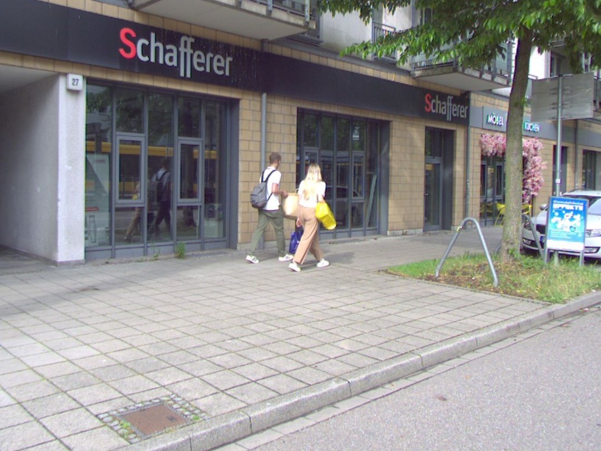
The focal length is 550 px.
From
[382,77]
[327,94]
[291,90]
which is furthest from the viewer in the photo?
[382,77]

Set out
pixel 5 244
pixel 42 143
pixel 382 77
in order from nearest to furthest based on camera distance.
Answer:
1. pixel 42 143
2. pixel 5 244
3. pixel 382 77

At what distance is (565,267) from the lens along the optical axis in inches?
389

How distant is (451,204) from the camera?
1765 cm

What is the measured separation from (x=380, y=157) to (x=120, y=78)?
8.08 m

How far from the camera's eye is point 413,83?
14841 mm

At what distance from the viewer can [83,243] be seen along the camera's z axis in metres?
10.1

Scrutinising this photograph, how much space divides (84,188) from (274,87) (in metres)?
4.35

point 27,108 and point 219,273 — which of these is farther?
point 27,108

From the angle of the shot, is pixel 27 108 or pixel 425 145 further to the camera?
pixel 425 145

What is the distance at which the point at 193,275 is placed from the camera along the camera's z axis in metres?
8.12

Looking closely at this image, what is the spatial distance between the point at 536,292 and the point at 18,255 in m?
8.24

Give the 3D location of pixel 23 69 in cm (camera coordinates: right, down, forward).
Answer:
(-427, -231, 798)

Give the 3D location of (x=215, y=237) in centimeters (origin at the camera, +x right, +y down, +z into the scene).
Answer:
(-172, 24, 1107)

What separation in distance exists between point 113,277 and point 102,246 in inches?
68.3

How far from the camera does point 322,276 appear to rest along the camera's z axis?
8.51 meters

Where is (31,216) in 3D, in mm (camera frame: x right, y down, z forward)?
(-4667, -145, 9125)

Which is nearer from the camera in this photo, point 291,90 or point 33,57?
point 33,57

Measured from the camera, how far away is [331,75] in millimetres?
12582

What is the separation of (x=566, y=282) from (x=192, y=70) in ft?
22.5

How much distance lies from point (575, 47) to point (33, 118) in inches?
418

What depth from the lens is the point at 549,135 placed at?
2222 cm

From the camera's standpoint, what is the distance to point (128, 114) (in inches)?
735
